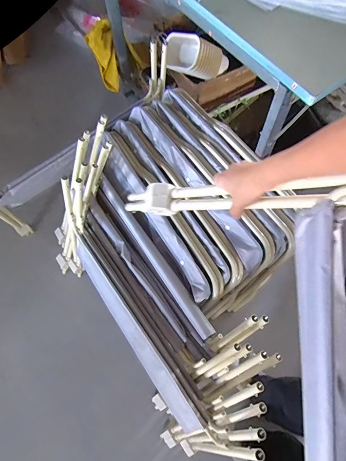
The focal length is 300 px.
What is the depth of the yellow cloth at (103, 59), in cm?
141.6
